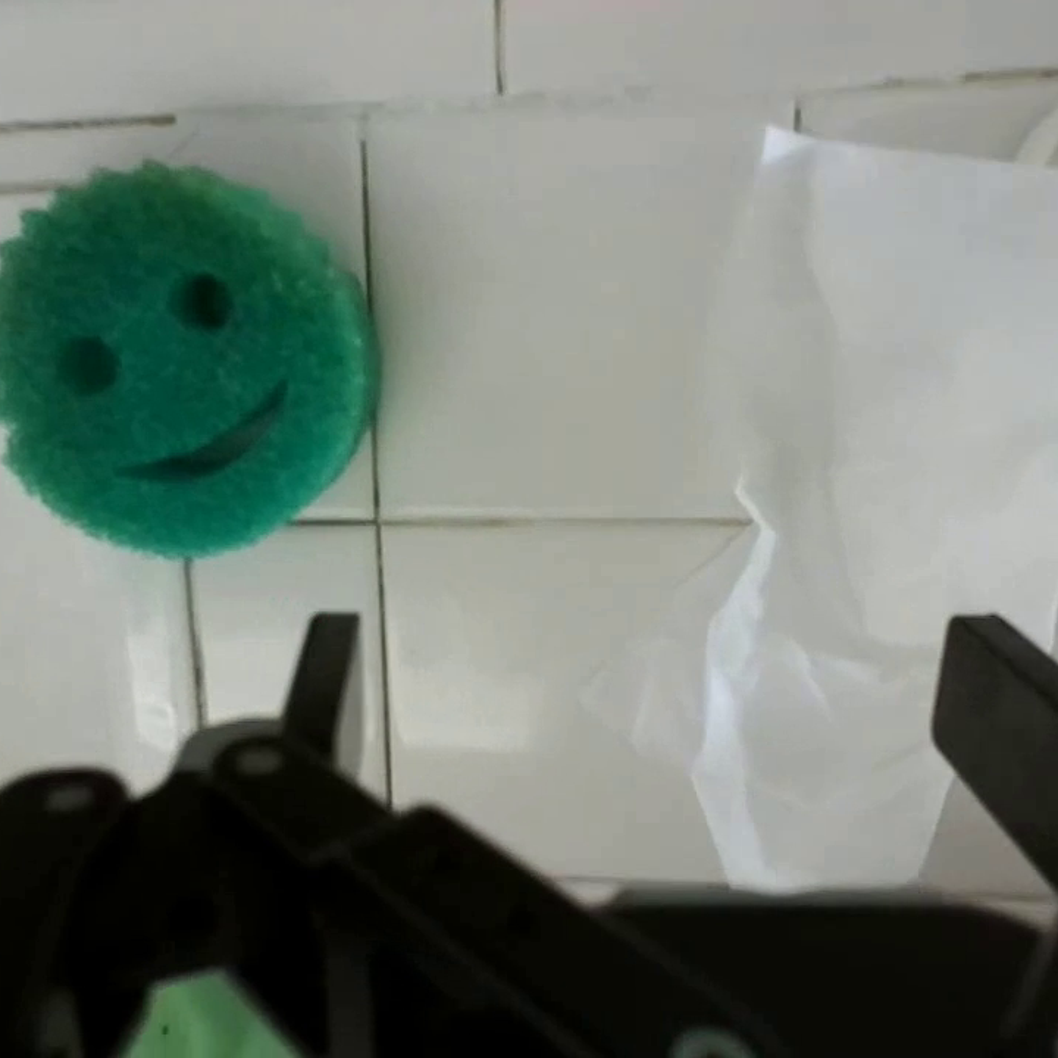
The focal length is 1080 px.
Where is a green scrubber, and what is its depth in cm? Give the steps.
Location: (177, 362)
Endpoints: (24, 215), (309, 501)
Size in the image = sqrt((309 - 24)**2 + (501 - 215)**2) = 404 px
Real size ~ 9.7 cm
Depth = focal length * real size / size in the image = 1080 * 9.7 / 404 = 25.9 cm
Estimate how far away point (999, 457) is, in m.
0.282
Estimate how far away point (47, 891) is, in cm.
9.4
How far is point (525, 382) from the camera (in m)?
0.294
